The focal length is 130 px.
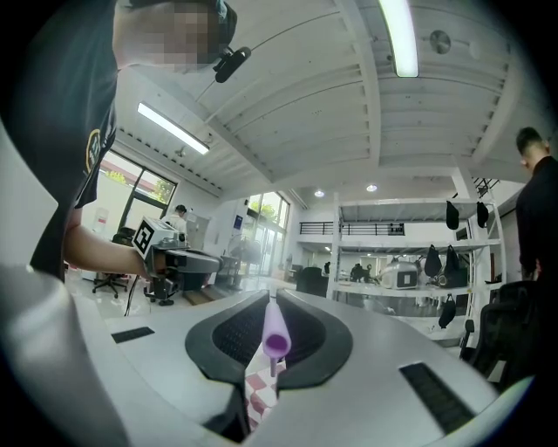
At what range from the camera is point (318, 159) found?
6.839 ft

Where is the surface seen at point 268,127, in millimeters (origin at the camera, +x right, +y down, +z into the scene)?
(-141, -1336, 1621)

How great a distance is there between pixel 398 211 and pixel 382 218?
0.952 feet

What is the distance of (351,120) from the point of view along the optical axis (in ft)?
4.21

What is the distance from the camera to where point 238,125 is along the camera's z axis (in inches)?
62.96

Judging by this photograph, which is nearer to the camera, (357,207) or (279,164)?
(357,207)

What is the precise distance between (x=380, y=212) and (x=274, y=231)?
16.072 feet

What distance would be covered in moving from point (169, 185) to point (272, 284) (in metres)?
4.50

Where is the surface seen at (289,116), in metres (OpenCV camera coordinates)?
(0.139, -1.354, 1.413)

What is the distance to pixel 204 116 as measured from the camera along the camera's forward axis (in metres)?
1.35

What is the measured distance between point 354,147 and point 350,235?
18.966 feet

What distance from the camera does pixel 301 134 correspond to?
166.6 centimetres

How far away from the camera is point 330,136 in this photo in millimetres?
1609

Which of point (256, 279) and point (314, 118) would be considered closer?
point (314, 118)

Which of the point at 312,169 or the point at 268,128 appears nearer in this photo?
the point at 268,128

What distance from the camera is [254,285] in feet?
12.41

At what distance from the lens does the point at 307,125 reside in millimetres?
1509
